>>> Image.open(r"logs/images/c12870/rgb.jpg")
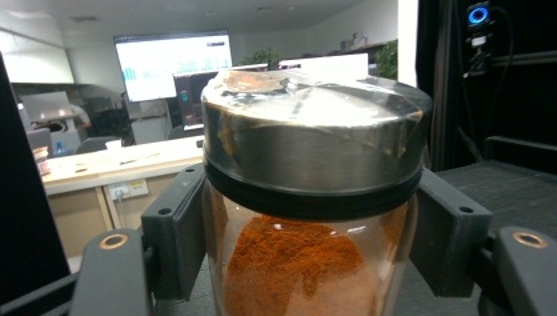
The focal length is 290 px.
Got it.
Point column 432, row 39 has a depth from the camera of 48 inches.
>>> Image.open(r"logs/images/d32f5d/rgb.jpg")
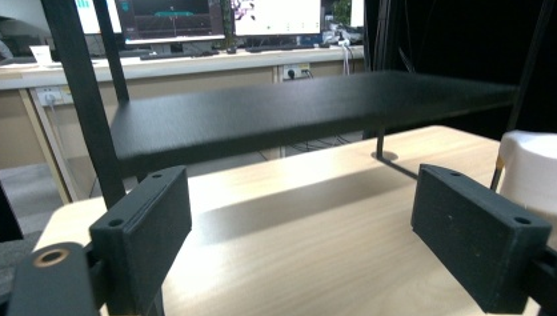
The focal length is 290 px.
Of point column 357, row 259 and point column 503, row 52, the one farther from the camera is point column 503, row 52.
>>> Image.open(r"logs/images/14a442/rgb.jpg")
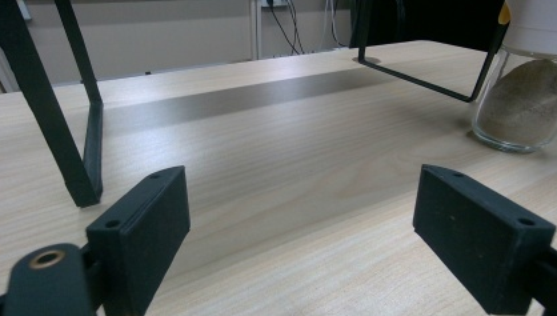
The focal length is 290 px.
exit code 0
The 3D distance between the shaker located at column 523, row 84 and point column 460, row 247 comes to 10 inches.
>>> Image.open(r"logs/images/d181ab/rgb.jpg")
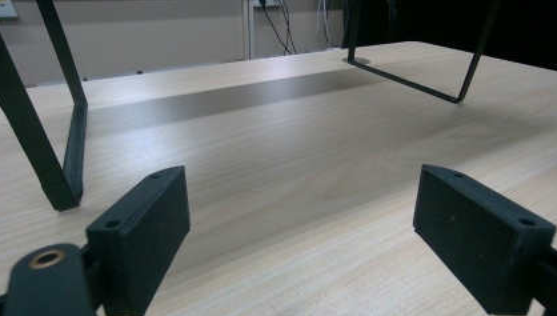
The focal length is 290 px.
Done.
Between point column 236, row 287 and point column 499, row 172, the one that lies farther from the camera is point column 499, row 172.
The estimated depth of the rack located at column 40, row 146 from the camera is 7 inches.
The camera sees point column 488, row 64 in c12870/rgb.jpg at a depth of 44 inches.
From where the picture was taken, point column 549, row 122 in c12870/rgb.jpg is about 40 inches away.
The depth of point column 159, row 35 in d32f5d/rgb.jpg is 74 inches.
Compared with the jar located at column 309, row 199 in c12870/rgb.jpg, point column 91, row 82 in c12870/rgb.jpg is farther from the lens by 188 inches.
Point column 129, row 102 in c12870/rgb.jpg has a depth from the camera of 161 inches.
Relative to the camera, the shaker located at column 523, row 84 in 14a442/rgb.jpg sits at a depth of 10 inches.
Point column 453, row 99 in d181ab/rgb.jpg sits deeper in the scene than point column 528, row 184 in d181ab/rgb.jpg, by 7 inches.
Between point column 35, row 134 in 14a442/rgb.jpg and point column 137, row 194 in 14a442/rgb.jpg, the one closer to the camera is point column 137, row 194 in 14a442/rgb.jpg.
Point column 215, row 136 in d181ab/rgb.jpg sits 13 inches from the camera.
